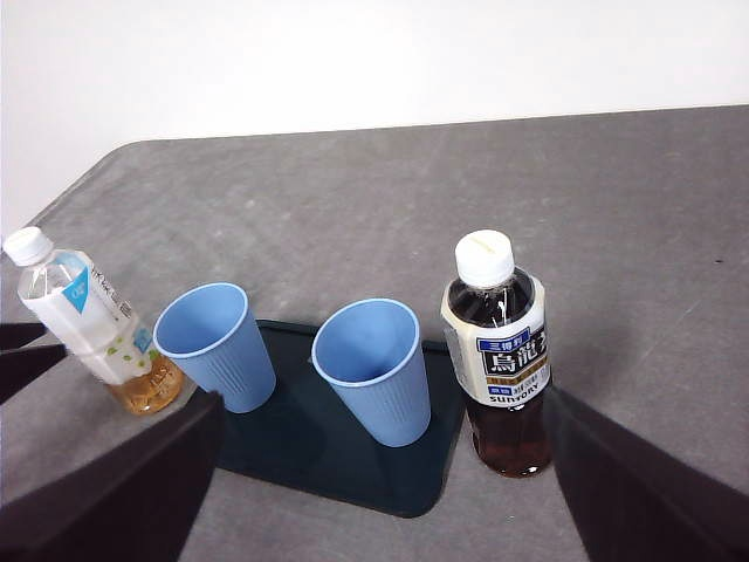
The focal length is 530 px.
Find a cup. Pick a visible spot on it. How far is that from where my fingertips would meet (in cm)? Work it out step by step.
Where the fingertips would meet: pixel (388, 405), depth ≈ 12.3 cm
Cup: pixel (206, 330), depth ≈ 48.7 cm
Ahead = object depth − fingertip depth = 48.7 − 12.3 = 36.4 cm
Right of the fingertips ≈ -16.4 cm
Down from the fingertips ≈ 1.8 cm
Straight-line distance = √(ahead² + right² + down²) = √(36.4² + (-16.4)² + 1.8²) = 40.0 cm
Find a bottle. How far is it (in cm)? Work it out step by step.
Pixel: (493, 305)
Edges: (452, 358), (545, 350)
Span in the image = √((545 − 452)² + (358 − 350)²) = 93 px
Physical span ≈ 5.6 cm
Distance = focal length × physical span / span in the image = 530 × 5.6 / 93 = 31.9 cm
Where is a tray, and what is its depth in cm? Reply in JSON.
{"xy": [302, 441], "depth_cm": 46.1}
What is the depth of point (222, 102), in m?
0.895
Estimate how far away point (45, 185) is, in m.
1.194
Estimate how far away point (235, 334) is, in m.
0.434
